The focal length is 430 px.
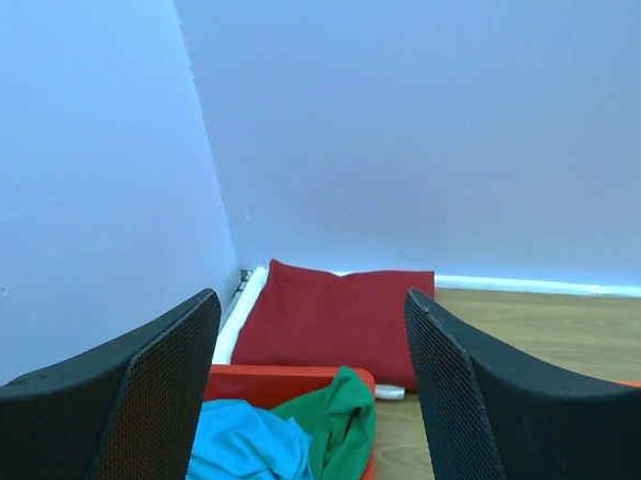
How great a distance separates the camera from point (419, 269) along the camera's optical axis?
0.735m

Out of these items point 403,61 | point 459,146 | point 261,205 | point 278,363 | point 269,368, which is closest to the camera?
point 269,368

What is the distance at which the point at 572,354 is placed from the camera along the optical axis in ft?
1.827

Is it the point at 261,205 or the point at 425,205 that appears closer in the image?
the point at 425,205

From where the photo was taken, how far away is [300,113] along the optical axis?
0.631 m

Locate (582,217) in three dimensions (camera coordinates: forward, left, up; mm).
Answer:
(625, -392, 33)

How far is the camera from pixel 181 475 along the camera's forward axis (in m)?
0.113

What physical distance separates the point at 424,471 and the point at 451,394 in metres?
0.414

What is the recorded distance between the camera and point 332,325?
577mm

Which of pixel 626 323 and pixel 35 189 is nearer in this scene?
pixel 35 189

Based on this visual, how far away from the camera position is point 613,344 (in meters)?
0.565

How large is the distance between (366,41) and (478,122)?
0.616ft

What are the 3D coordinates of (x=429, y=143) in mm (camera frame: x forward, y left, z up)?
(616, -158, 140)

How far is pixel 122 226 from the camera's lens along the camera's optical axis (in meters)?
0.495

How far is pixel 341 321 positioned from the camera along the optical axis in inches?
23.06

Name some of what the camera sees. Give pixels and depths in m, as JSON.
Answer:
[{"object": "crate", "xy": [260, 386], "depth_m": 0.478}]

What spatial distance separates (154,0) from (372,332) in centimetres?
49.8

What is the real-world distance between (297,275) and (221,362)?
18.8 centimetres
